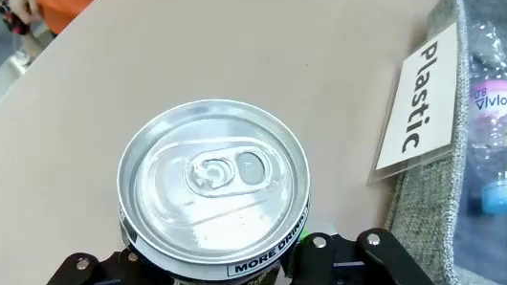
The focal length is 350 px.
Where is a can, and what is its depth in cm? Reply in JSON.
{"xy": [213, 179], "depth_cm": 10.5}
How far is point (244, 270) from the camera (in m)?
0.093
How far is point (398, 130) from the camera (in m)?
0.224
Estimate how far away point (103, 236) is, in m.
0.213
